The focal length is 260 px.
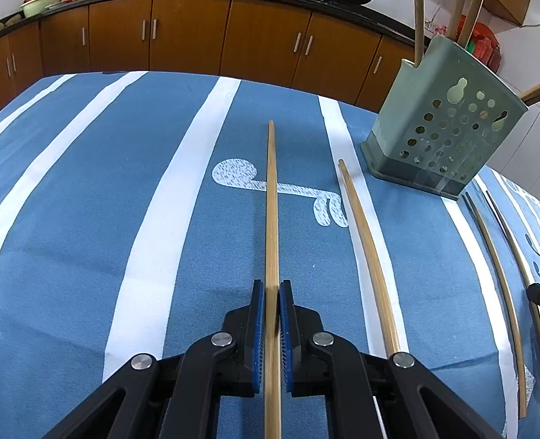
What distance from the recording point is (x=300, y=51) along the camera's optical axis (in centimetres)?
108.4

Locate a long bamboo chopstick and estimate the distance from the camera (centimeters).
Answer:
(271, 203), 16.6 centimeters

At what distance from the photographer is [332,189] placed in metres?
0.198

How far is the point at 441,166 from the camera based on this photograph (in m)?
0.211

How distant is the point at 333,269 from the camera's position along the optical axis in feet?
0.489

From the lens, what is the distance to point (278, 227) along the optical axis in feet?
0.528

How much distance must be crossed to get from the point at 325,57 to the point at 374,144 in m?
1.163

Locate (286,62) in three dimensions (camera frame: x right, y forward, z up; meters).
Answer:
(0.079, 1.129, 0.786)

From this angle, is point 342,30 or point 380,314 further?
point 342,30

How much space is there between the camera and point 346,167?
224 millimetres

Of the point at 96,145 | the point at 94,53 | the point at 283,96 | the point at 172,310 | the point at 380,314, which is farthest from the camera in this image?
the point at 94,53

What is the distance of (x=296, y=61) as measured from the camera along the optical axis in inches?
44.27

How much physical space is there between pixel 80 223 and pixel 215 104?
0.181 m

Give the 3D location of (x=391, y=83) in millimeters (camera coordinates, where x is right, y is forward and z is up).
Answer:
(674, 1192, 765)

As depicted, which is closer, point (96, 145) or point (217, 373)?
point (217, 373)

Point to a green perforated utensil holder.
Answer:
(443, 132)

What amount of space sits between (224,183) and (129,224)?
2.73 inches

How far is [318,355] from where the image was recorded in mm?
72

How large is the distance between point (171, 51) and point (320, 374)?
1.401 m

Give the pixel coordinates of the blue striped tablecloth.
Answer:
[83, 203]
